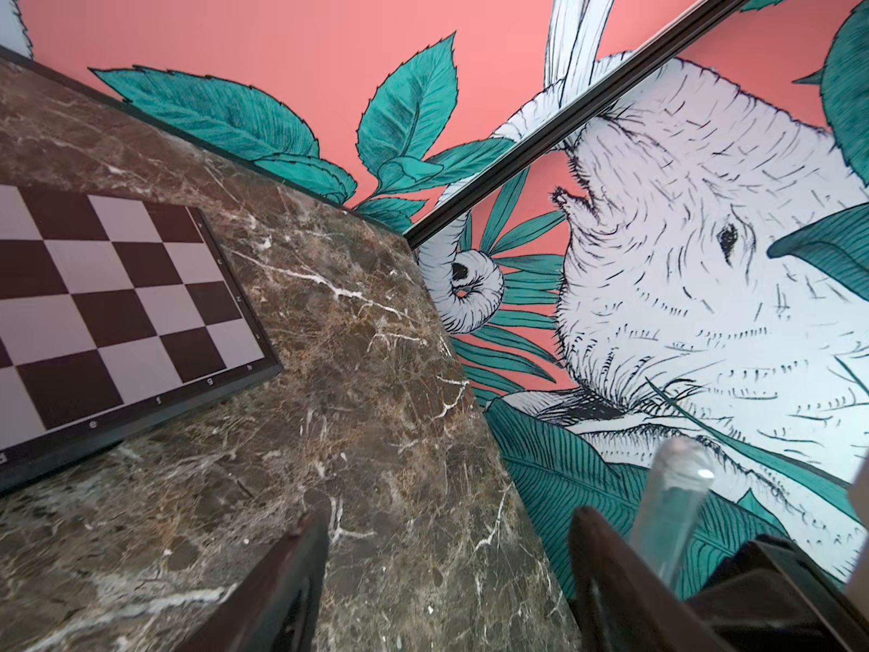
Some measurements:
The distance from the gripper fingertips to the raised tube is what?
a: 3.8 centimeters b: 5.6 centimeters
b
